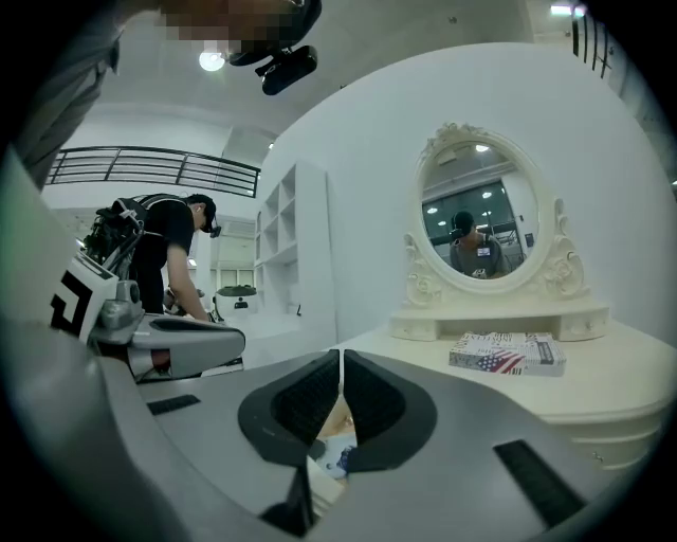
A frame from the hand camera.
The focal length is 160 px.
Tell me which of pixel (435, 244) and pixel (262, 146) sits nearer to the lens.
Pixel (435, 244).
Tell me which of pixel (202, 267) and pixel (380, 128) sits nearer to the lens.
Pixel (380, 128).
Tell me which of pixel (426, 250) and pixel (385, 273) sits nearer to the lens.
Pixel (426, 250).
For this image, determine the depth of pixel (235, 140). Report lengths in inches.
112.4 in.
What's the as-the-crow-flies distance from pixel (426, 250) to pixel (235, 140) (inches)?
193.5 in.
